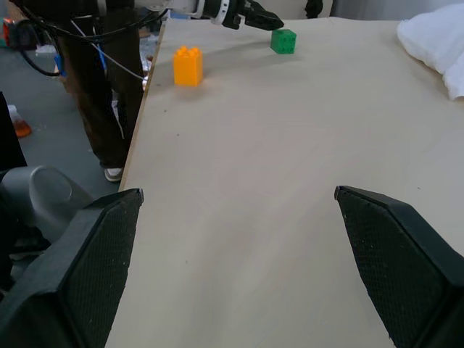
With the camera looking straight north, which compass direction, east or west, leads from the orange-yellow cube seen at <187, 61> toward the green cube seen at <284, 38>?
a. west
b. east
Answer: b
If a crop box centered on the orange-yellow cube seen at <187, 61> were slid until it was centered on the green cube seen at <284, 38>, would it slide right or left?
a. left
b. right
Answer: b
